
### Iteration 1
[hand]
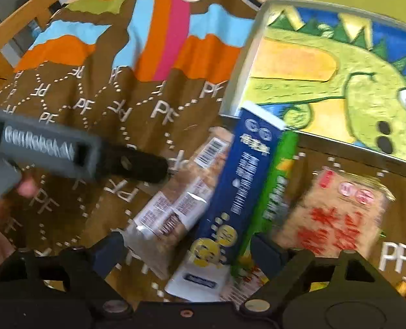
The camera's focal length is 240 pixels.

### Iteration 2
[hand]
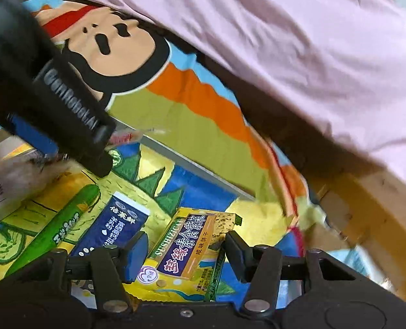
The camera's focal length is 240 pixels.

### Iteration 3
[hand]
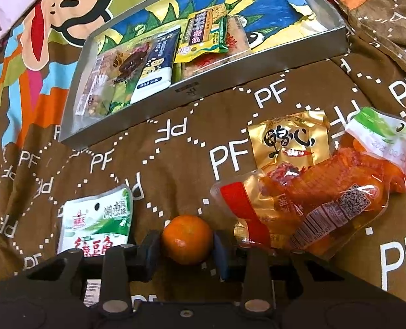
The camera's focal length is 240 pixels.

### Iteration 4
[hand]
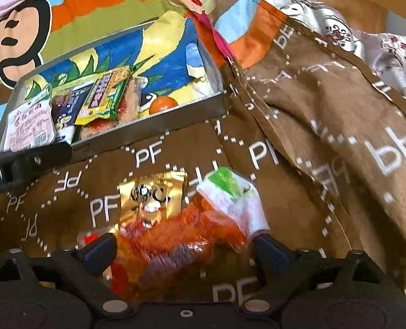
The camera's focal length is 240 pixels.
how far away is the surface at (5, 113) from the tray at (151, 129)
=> They're about 30.0 centimeters apart.
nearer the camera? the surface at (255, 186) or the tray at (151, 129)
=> I'd say the surface at (255, 186).
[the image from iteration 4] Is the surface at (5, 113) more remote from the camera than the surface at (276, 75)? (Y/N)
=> Y
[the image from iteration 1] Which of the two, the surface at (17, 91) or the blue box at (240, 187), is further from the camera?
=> The surface at (17, 91).
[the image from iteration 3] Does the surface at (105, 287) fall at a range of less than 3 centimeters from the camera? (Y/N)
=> N
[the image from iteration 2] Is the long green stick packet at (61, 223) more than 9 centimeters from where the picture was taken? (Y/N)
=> Y
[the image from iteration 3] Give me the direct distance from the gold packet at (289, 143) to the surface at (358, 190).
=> Somewhere around 6.5 centimeters.
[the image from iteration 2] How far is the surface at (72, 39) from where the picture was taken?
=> Maybe 32.5 centimeters.
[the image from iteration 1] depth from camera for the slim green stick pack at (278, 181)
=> 18.7 centimeters or so.
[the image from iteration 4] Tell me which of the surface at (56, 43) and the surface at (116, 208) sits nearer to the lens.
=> The surface at (116, 208) is closer.
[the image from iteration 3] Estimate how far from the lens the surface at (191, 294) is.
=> The camera is 13.6 centimeters from the surface at (191, 294).
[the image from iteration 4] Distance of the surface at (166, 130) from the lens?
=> The surface at (166, 130) sits about 26.1 centimeters away.
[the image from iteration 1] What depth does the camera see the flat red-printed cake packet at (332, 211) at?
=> 16.8 centimeters from the camera.
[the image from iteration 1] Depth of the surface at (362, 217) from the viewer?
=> I'd say 15.6 centimeters.
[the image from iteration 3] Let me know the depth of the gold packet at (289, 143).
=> Close to 15.8 centimeters.
